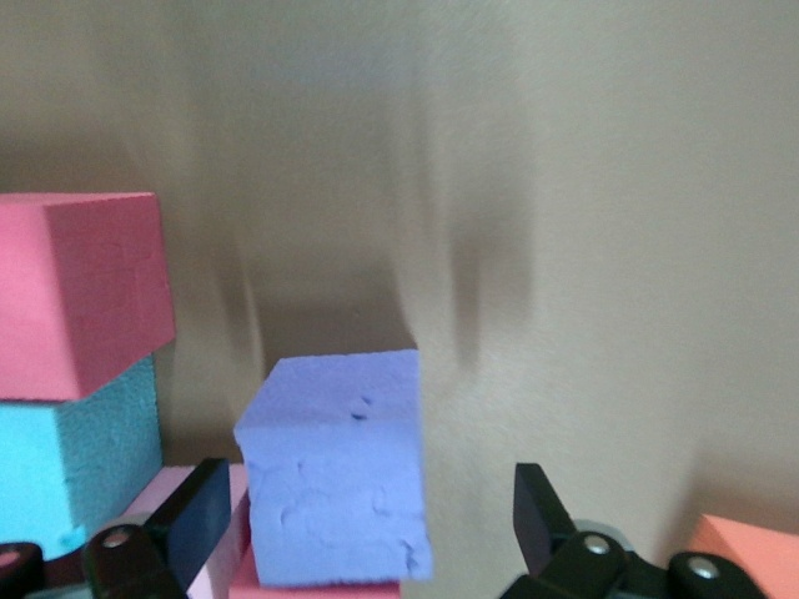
Prompt: What horizontal direction, left or right, takes the purple block at [328, 436] to the pink block at [84, 283] in this picture?
Response: Left.

Prompt: If the purple block at [328, 436] is your reference, is the pink block at [84, 283] up or down in this image?
Response: Up.

